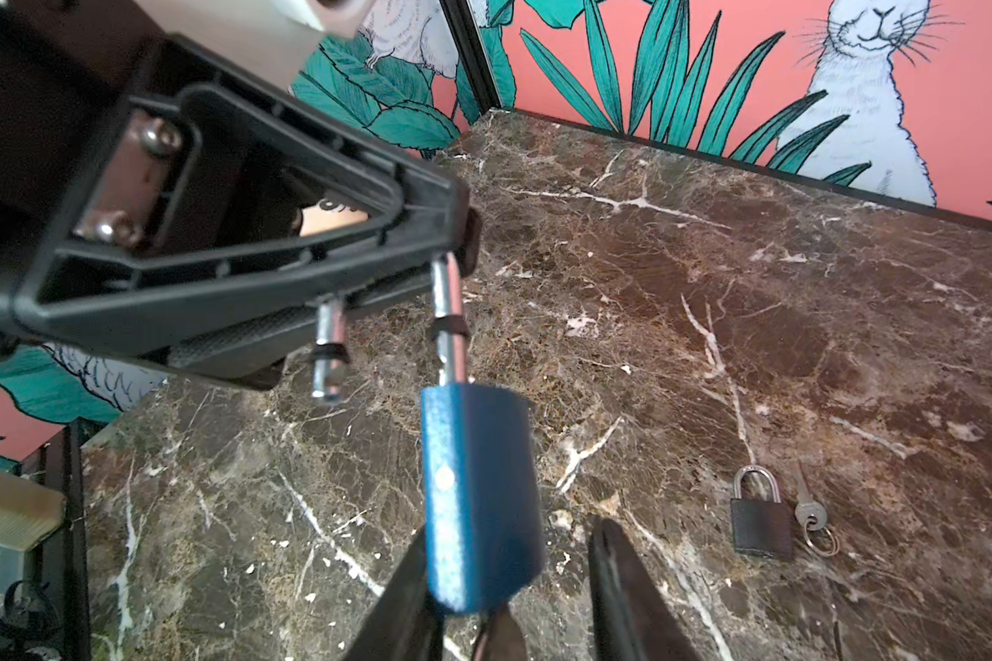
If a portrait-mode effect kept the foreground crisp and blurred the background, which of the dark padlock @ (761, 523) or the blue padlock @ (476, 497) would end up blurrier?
The dark padlock.
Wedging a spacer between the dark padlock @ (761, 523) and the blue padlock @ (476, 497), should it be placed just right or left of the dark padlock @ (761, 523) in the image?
Left.
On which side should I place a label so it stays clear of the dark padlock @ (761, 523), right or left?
Left.
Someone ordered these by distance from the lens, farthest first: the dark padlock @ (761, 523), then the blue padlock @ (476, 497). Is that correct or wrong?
Correct.
